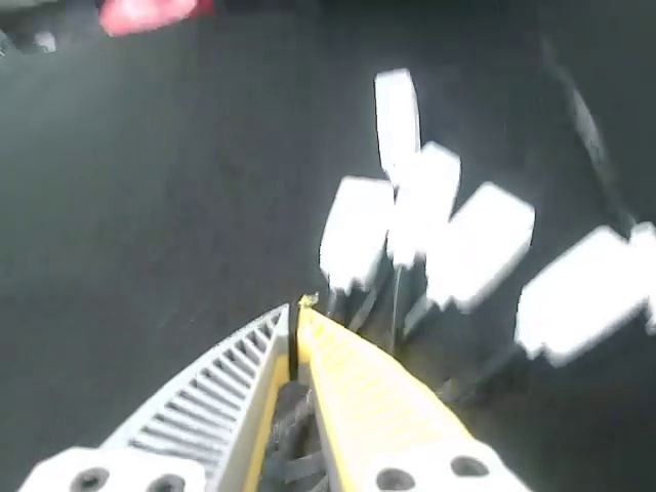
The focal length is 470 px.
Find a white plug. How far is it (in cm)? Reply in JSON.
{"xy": [397, 112], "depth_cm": 26.7}
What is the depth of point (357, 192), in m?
0.259
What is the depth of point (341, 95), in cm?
32.8
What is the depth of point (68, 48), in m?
0.442
